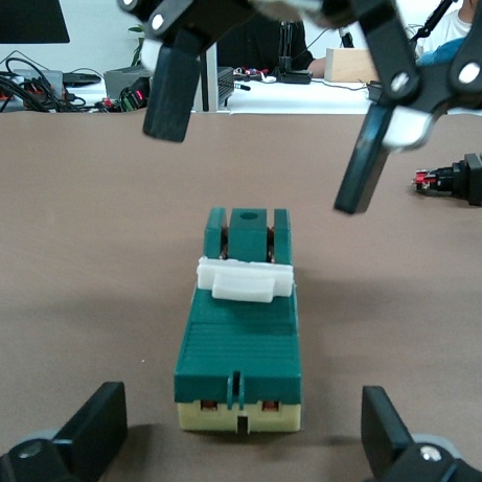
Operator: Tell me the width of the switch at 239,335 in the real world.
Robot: about 43 mm
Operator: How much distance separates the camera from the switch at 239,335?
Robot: about 151 mm
